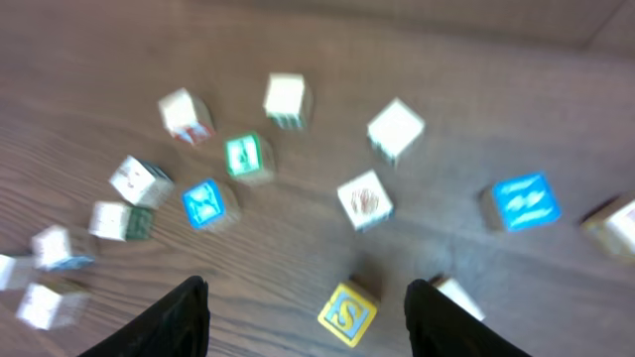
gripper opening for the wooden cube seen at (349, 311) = 3 cm
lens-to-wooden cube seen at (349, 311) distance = 21 cm
